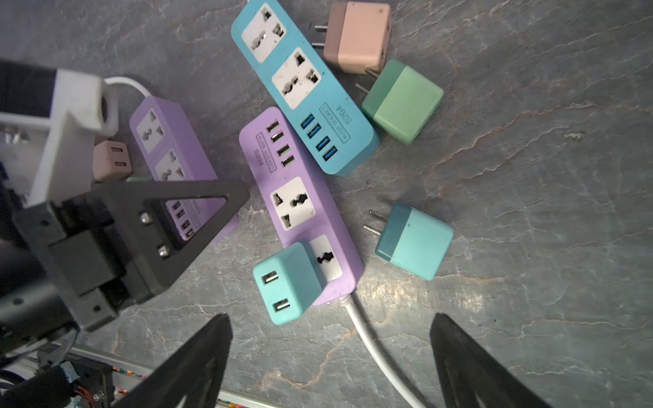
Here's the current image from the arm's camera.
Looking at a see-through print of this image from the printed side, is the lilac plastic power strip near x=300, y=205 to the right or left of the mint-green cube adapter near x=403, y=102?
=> Left
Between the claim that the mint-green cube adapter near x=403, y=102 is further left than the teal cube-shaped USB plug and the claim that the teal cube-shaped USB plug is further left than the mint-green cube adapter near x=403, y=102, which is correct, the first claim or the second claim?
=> The second claim
